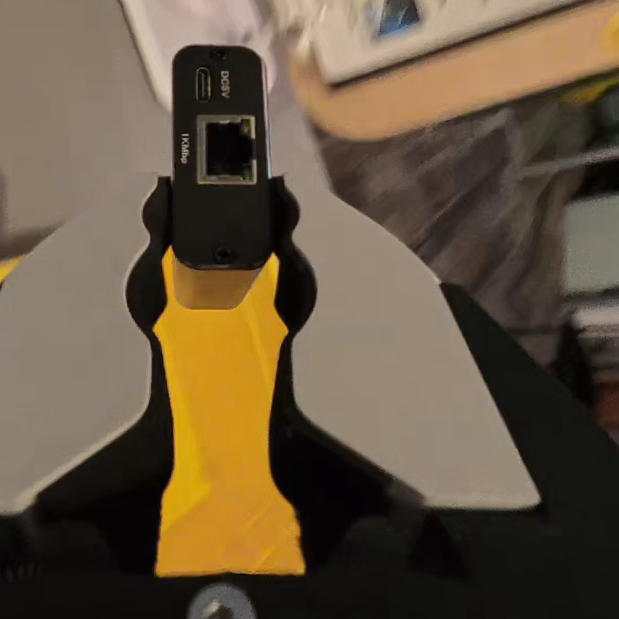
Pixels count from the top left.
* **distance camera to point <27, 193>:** 328 mm
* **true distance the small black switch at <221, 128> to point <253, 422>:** 300 mm
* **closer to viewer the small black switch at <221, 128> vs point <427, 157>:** the small black switch at <221, 128>
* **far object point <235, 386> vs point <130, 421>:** point <235, 386>
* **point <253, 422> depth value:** 400 mm
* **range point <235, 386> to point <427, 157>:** 2502 mm
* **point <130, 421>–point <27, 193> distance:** 309 mm
